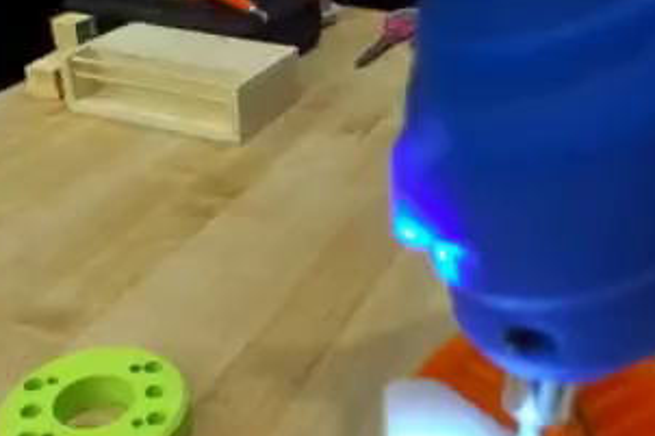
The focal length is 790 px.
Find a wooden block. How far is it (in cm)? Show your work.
Location: (202, 85)
Endpoints: (67, 64), (294, 99)
Span in pixels = √((294 − 67)² + (99 − 64)²) = 230 px
Physical span ≈ 21.0 cm
Depth = focal length × physical span / span in pixels = 790 × 21.0 / 230 = 72.1 cm
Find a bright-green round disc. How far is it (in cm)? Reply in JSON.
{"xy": [96, 411], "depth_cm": 39.6}
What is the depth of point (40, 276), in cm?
50.1
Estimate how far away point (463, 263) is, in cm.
12.0
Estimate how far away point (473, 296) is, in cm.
12.5
